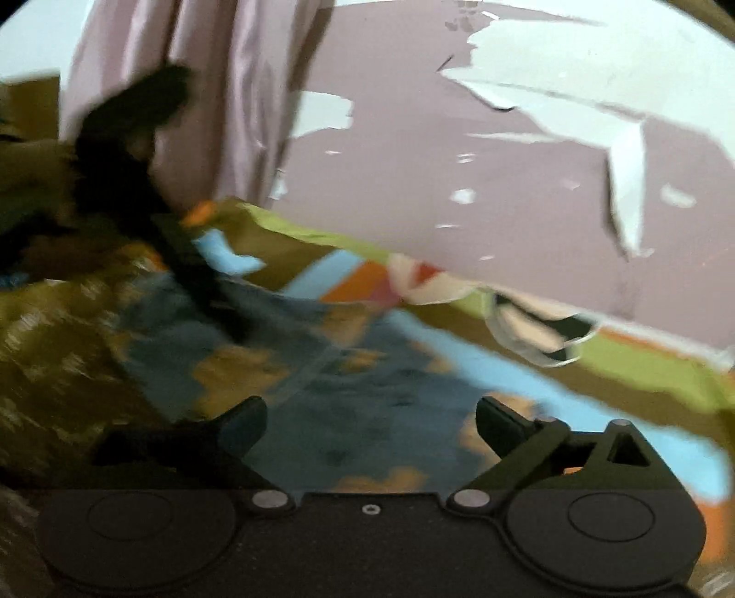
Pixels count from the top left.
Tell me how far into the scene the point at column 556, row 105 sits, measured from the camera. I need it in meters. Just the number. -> 0.355
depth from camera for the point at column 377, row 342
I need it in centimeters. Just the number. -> 30.5
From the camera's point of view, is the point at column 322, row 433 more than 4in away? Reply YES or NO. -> YES
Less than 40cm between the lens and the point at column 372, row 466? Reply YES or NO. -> YES
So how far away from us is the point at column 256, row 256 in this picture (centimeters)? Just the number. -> 46.1
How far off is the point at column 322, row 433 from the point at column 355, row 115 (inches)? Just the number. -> 18.6
